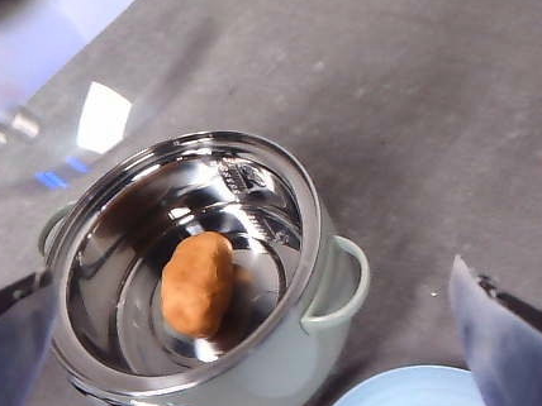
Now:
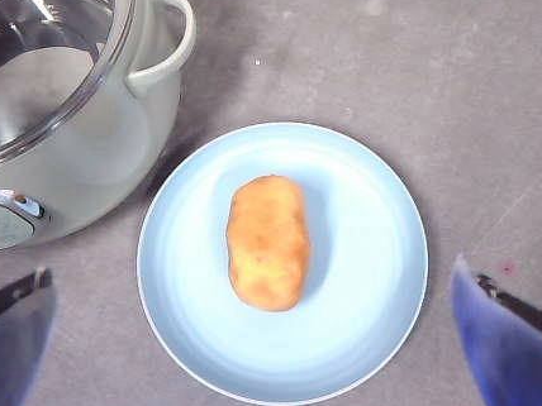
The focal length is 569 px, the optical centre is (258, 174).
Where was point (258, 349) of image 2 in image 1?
out of view
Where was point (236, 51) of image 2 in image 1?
[412, 278]
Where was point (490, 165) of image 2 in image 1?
out of view
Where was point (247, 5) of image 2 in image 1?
[427, 233]
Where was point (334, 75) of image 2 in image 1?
hidden
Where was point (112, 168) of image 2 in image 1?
[280, 392]
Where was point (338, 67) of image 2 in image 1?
hidden
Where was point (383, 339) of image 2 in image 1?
out of view
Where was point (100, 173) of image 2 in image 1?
[269, 397]
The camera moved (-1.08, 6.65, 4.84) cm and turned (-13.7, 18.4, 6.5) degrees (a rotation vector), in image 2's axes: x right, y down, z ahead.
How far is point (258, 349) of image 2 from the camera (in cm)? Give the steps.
Same point in image 1: out of view, so can't triangulate
Depth by eye ≈ 39.0 cm
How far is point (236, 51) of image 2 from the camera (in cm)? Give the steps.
Same point in image 1: (412, 278)
Lens distortion: small
Corrected for the turn = (412, 278) rotated by (13.7, -18.4, -6.5) degrees = (227, 132)
Disparity in y = 132 - 51 = 81 px
Pixels from centre = 132 - 174 = -42 px
Depth = (focal length · move down - pixels from centre · move ahead) / disparity = (569 · 6.65 - (-42) · 4.84) / 81 = (3783.85 - (-203.28)) / 81 = 3987.13 / 81 = 49.2 cm
